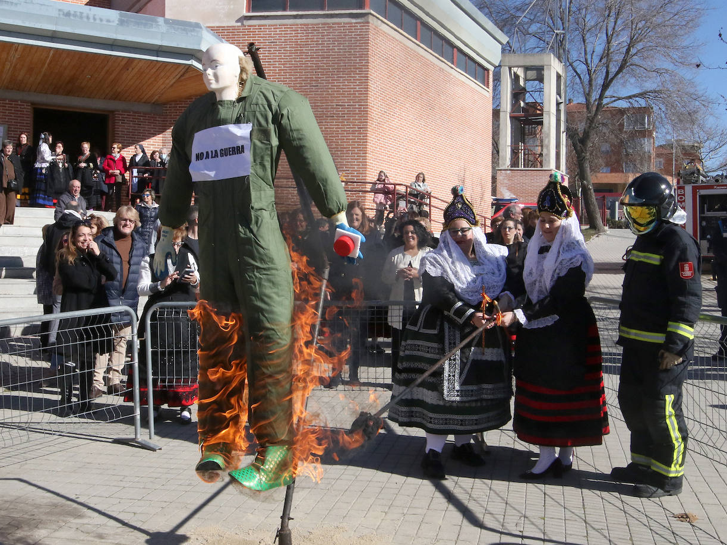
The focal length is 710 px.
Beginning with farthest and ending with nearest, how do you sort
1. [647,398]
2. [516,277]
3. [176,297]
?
1. [176,297]
2. [516,277]
3. [647,398]

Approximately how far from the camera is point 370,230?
18.9 ft

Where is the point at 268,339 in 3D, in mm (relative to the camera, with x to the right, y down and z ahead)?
(-407, 285, 3036)

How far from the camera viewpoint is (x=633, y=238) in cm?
3282

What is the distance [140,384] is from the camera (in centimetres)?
645

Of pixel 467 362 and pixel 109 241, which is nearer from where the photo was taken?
pixel 467 362

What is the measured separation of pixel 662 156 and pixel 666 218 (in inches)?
2557

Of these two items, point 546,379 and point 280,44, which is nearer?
point 546,379

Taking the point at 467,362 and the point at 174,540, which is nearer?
the point at 174,540

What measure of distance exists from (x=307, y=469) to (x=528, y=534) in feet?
4.26

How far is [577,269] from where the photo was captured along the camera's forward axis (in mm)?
4481

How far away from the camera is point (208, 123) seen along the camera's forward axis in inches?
123

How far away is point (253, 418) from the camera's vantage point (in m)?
3.10

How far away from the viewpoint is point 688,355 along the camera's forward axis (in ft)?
14.2

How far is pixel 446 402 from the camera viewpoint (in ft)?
15.6

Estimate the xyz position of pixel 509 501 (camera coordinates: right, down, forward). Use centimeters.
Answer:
(89, 139, 432)

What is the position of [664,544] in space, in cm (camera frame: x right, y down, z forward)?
(156, 141, 369)

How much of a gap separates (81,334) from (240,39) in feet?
43.5

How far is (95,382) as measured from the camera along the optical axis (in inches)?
255

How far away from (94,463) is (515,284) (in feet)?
10.7

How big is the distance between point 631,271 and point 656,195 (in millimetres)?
505

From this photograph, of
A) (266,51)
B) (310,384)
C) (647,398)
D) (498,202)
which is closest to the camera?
(310,384)

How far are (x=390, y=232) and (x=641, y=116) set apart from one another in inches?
1387
